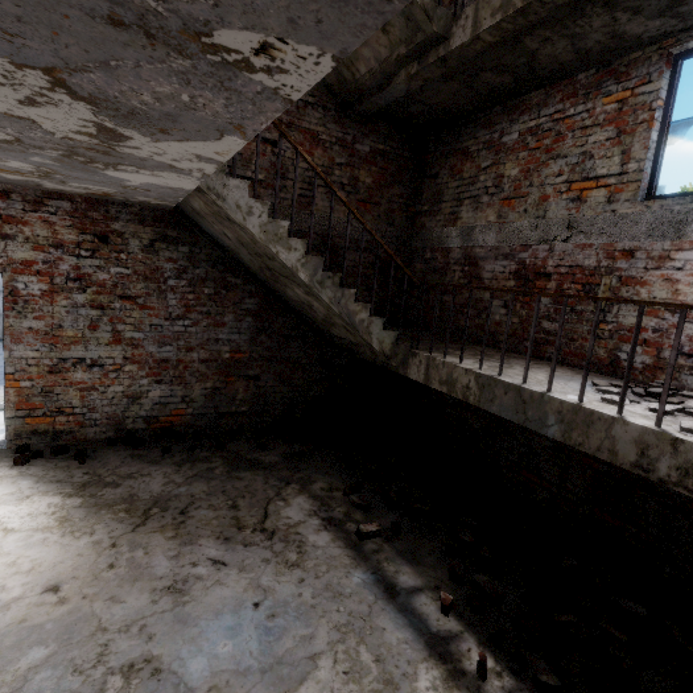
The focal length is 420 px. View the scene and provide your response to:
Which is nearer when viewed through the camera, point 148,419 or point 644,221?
point 644,221

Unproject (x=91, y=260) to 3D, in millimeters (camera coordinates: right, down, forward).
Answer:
(-3240, -1093, 5300)

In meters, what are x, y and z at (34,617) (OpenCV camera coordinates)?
(-2.17, 1.88, 2.92)

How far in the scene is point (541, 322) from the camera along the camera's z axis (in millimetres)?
5223

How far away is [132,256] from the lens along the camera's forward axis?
18.1 feet

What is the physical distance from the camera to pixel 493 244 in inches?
233

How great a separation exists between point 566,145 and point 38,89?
5.18 metres

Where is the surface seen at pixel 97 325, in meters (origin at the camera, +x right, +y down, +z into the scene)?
(-3.27, -0.28, 5.46)

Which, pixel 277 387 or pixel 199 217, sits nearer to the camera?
pixel 199 217

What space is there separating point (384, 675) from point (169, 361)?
4.65 meters

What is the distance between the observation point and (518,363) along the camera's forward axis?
4743 millimetres

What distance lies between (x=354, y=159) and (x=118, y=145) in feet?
15.5

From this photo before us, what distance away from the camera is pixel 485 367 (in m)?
4.26

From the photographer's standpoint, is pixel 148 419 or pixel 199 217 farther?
pixel 148 419

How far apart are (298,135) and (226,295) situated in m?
2.60

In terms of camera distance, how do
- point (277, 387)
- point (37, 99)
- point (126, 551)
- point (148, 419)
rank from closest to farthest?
point (37, 99), point (126, 551), point (148, 419), point (277, 387)

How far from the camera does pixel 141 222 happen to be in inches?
216

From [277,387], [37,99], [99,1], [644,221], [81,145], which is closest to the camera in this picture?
[99,1]

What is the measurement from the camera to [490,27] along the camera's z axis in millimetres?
3943

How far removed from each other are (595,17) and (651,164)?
147 cm

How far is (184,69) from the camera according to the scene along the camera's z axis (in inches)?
58.0

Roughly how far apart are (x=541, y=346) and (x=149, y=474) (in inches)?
196

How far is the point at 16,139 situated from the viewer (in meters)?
2.69
